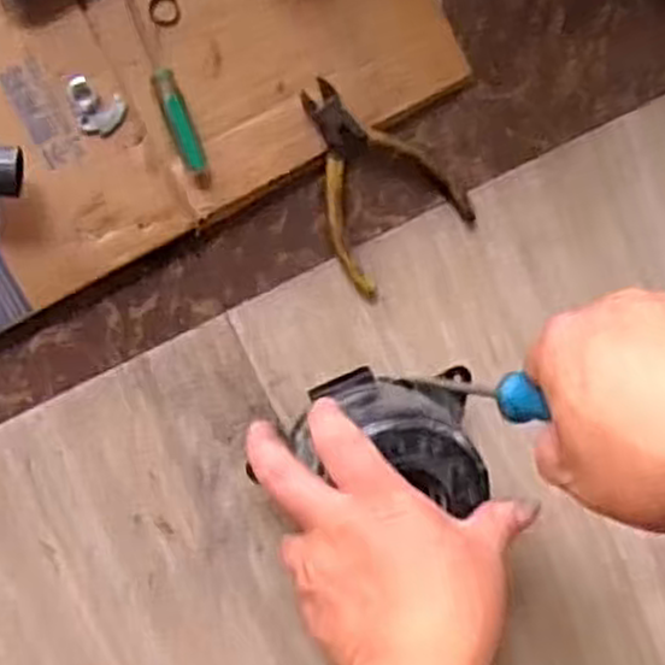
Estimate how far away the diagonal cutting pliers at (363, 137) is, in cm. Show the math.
Edge pixels: (318, 76), (373, 299)
Physical size parallel to the image plane ≈ 12.4 cm
Size in pixels = √((373 - 318)² + (299 - 76)²) = 230 px
Focal length ≈ 950 px
Distance = focal length · physical size / size in pixels = 950 · 12.4 / 230 = 51.2 cm
